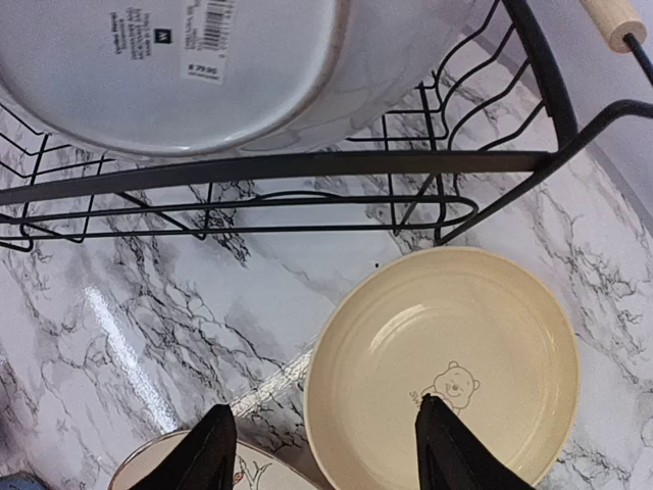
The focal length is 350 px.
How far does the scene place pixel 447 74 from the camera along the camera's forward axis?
300 mm

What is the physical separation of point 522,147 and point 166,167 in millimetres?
293

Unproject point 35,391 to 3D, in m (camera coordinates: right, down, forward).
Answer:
(-0.273, 0.143, 0.240)

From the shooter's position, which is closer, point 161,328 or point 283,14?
point 283,14

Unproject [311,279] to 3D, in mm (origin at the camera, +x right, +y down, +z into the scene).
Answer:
(-5, 27, 255)

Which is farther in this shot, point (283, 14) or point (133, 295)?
point (133, 295)

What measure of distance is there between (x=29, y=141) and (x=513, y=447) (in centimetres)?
59.1

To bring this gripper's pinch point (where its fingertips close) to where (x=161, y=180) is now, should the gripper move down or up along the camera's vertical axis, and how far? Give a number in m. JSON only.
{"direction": "up", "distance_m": 0.074}

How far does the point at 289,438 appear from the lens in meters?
0.224

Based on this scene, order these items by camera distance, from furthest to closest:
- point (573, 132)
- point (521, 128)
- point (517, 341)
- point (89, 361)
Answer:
point (521, 128), point (89, 361), point (517, 341), point (573, 132)

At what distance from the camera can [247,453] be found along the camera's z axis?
0.204 metres

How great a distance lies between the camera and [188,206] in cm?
23.4

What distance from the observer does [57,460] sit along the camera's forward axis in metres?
0.221

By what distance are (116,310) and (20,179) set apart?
0.233 meters

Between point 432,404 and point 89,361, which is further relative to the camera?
point 89,361

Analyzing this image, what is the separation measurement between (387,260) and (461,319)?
2.74 inches

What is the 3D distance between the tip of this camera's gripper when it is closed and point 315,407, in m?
0.127

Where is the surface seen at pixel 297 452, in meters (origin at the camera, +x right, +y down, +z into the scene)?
(-0.015, 0.151, 0.221)

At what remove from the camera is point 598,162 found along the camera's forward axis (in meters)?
0.266

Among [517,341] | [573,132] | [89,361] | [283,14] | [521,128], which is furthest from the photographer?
[521,128]

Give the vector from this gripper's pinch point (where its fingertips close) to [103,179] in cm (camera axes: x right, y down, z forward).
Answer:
(-8.4, -7.5, 2.2)

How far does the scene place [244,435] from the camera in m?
0.226

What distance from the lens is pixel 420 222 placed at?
261 millimetres

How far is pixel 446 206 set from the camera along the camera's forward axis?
26.3 cm

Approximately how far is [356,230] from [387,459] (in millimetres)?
170

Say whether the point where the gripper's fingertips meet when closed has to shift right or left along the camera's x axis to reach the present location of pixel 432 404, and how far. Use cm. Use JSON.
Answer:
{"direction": "right", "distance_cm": 2.9}

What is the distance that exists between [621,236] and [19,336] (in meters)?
0.594
